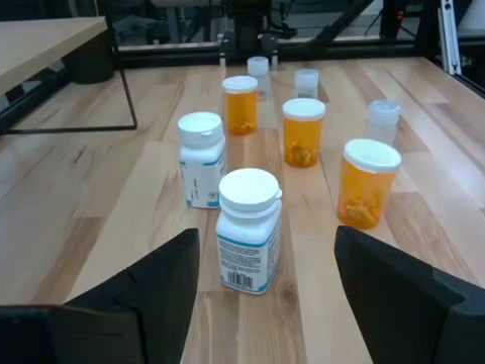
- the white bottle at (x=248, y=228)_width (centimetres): 4.4
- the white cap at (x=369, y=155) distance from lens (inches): 10.2
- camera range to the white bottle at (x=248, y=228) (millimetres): 210
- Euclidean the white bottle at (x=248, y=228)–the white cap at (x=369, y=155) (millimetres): 122
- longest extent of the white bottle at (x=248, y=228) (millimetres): 91
